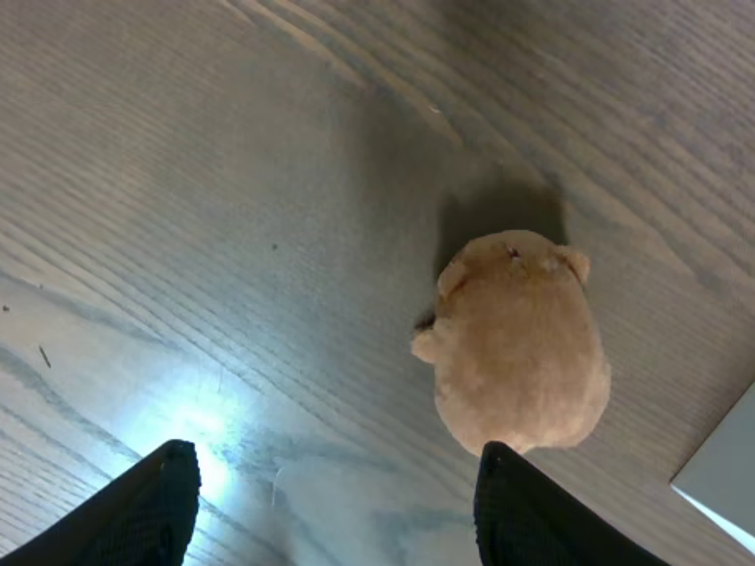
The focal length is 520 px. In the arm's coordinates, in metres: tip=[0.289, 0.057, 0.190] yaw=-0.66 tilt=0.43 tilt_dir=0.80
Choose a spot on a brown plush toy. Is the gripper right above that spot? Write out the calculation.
Brown plush toy: pixel (509, 343)
Going straight down, the gripper lands at: (308, 335)
Gap right in the picture ≈ 0.084 m
Gap up in the picture ≈ 0.007 m
Picture right, in the arm's axes = (cos(yaw), sin(yaw)) = (cos(-0.66), sin(-0.66)) = (0.790, -0.613)
Picture up, in the arm's axes = (-sin(yaw), cos(yaw)) = (0.613, 0.790)
Move = gap right × picture right + gap up × picture up = 0.084 × (0.790, -0.613) + 0.007 × (0.613, 0.790) = (0.071, -0.046) m
Goal = tip + move = (0.289, 0.057) + (0.071, -0.046) = (0.360, 0.011) m
Length of the move = √(0.071² + (-0.046)²) = 0.085 m
Lined up (within 0.02 m)? 0.085 ≥ 0.02, so no
